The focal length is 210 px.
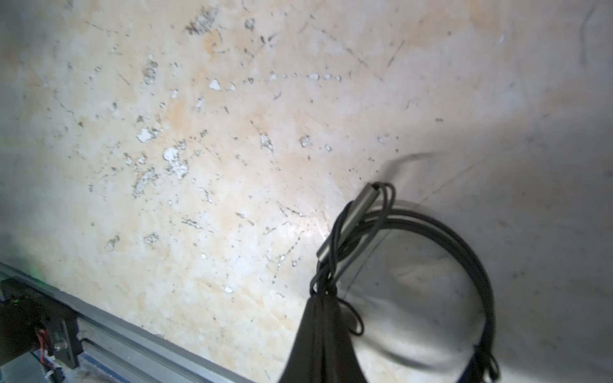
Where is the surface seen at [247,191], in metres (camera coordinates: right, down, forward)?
(-0.040, 0.002, 0.125)

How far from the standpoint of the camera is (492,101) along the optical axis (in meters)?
0.076

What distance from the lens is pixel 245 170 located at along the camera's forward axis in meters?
0.123

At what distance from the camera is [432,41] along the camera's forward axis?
0.080m

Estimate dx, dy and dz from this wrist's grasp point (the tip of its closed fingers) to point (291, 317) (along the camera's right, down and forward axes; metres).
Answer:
(-0.016, 0.023, 0.033)

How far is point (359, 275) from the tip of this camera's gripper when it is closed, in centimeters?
2.5

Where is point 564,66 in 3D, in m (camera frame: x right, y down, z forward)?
(0.079, -0.036, 0.068)

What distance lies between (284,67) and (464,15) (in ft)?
0.239

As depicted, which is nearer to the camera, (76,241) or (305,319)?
(305,319)

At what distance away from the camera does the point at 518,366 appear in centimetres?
8.7

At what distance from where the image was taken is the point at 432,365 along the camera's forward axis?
10.0cm

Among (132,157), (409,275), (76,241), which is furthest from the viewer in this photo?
(76,241)

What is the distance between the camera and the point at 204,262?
0.493 ft

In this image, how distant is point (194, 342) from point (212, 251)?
8.6 centimetres

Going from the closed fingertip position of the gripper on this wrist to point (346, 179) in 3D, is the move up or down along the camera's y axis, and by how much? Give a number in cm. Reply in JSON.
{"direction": "up", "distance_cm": 5.4}

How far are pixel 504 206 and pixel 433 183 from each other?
0.025 m

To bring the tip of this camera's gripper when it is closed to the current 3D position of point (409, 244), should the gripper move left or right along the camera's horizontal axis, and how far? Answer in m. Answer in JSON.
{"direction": "right", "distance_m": 0.040}

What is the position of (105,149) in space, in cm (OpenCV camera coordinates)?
(-17.2, -2.8, 17.4)

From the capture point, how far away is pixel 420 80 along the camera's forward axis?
8.4cm

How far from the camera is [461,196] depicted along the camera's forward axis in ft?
0.278

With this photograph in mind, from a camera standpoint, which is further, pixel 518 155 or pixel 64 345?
pixel 64 345

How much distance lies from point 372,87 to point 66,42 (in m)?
0.243

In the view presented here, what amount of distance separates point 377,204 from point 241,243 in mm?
87

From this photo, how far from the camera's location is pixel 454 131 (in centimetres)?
8.2

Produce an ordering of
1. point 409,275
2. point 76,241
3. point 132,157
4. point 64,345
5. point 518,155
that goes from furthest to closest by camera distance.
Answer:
point 64,345 > point 76,241 > point 132,157 > point 409,275 > point 518,155

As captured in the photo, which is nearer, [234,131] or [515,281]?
[515,281]

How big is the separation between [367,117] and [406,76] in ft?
0.066
